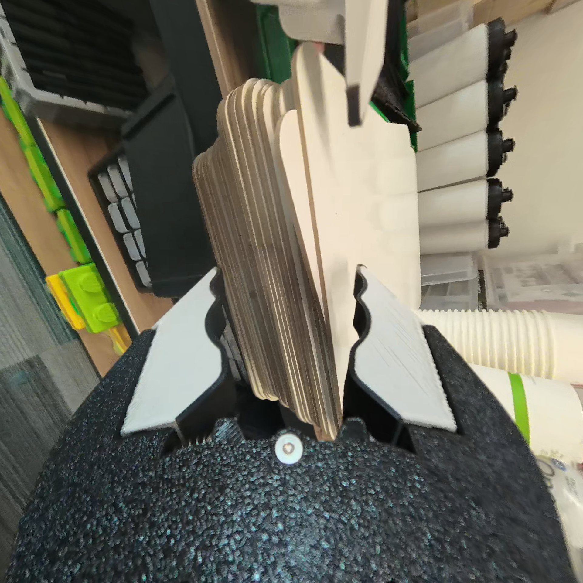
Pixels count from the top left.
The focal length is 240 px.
[request] is the spot at (346, 57) closer than 0.2 meters to the camera
[reply] Yes
[request] Compute the depth of the spot at (407, 144) in camera coordinates. A rough figure will do.
[reply] 0.31 meters
[request] What distance is the spot at (319, 559) from the camera at? A rough figure will do.
[reply] 0.04 meters
[request] Tell me by how much the spot at (153, 38) is farther from the camera than the spot at (308, 118). A rough figure will do.
[reply] 0.48 meters
[request] Could you estimate how far the spot at (307, 197) is from the camera? A rough figure will do.
[reply] 0.13 meters
[request] Please report the distance between the lens and the spot at (574, 301). A rough figure will do.
[reply] 0.37 meters
